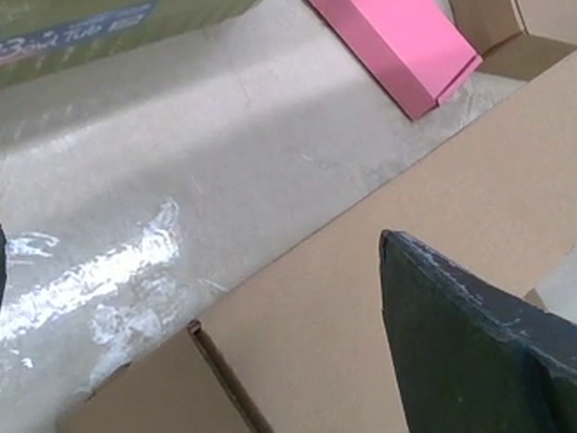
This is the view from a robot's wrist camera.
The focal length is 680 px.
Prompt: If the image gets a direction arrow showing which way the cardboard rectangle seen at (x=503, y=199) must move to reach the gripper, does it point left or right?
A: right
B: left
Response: B

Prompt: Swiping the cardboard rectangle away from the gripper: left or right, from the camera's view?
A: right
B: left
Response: A

